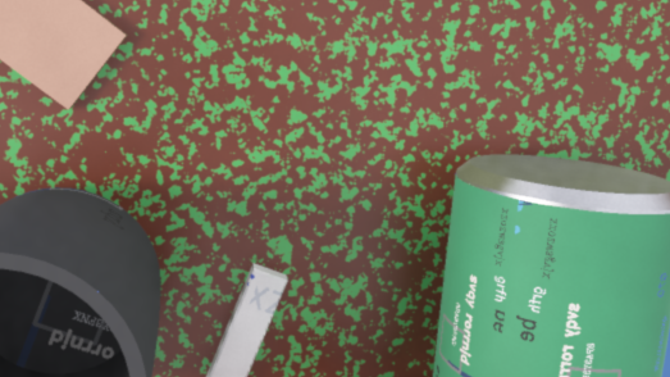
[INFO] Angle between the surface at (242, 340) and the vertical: 90 deg
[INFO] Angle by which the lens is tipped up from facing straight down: 16 deg
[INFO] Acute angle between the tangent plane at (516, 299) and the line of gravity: 46 deg
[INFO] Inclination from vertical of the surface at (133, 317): 0 deg
